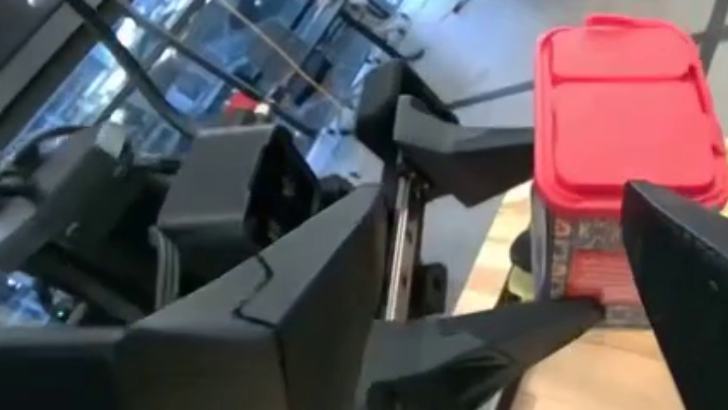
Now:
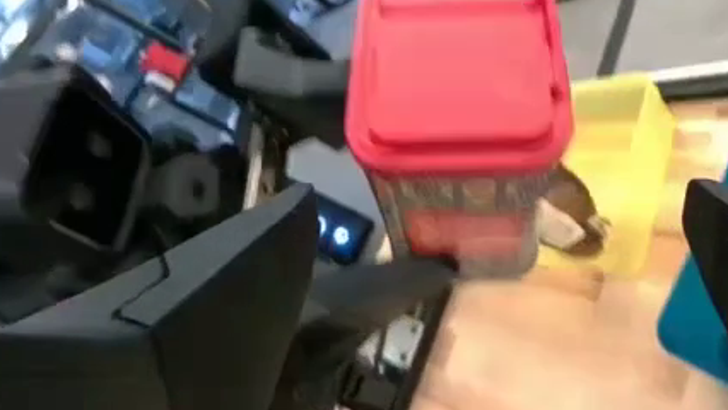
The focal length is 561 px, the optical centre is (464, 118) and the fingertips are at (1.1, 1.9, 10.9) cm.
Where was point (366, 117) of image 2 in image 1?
[552, 164]
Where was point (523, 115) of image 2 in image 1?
[690, 167]
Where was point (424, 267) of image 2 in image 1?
[579, 312]
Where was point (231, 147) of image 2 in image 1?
[382, 198]
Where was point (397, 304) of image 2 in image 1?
[539, 346]
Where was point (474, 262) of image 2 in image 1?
[616, 309]
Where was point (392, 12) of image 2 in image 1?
[564, 81]
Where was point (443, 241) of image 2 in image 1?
[595, 285]
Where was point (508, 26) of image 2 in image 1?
[668, 95]
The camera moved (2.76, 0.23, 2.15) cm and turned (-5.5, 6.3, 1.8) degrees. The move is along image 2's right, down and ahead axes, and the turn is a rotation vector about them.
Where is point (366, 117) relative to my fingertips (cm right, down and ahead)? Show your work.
Match in image 1: (552, 164)
Lens distortion: small
Corrected for the turn = (552, 164) rotated by (5.5, -6.3, -1.8) degrees = (490, 108)
Disparity in x = 490 - 366 = 124 px
Pixels from centre = 490 - 464 = 26 px
Depth = (focal length · move right - pixels from centre · move ahead) / disparity = (561 · 2.76 - 26 · 2.15) / 124 = (1548.36 - 55.9) / 124 = 1492.46 / 124 = 12.0 cm
Right of the camera = (x - centre x) · depth / focal length = (366 - 464) · 12.0 / 561 = -2.1 cm
Down from the camera = (y - centre y) · depth / focal length = (117 - 118) · 12.0 / 561 = 0.0 cm
From the fingertips = (right, down, depth) - fingertips = (-2.1, 0.0, 12.0) - (1.1, 1.9, 10.9) = (-3.2, -1.9, 1.1) cm
Is that point where the fingertips would close? no
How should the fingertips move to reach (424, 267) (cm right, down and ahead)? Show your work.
Match in image 1: (579, 312)
Lens distortion: small
Corrected for the turn = (579, 312) rotated by (5.5, -6.3, -1.8) degrees = (519, 248)
Disparity in x = 519 - 424 = 95 px
Pixels from centre = 519 - 464 = 55 px
Depth = (focal length · move right - pixels from centre · move ahead) / disparity = (561 · 2.76 - 55 · 2.15) / 95 = (1548.36 - 118.25) / 95 = 1430.11 / 95 = 15.1 cm
Right of the camera = (x - centre x) · depth / focal length = (424 - 464) · 15.1 / 561 = -1.1 cm
Down from the camera = (y - centre y) · depth / focal length = (267 - 118) · 15.1 / 561 = 4.0 cm
From the fingertips = (right, down, depth) - fingertips = (-1.1, 4.0, 15.1) - (1.1, 1.9, 10.9) = (-2.2, 2.1, 4.2) cm
Is that point where the fingertips would close? no
